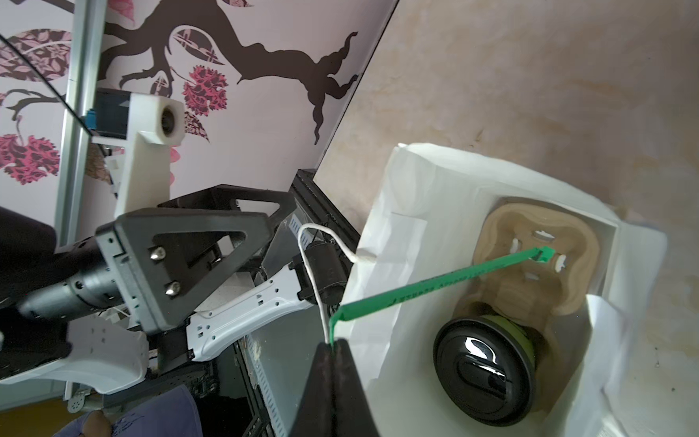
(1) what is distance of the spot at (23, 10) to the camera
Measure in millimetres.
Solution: Close to 291 millimetres.
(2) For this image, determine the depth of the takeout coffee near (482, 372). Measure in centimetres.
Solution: Maybe 26.7 centimetres.
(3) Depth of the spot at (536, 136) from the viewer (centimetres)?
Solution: Looks like 35.2 centimetres.
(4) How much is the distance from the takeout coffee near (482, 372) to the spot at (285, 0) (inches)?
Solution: Approximately 23.4 inches.
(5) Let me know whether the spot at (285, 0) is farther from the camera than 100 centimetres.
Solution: No.
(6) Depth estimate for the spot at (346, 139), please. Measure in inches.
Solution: Approximately 22.9 inches.
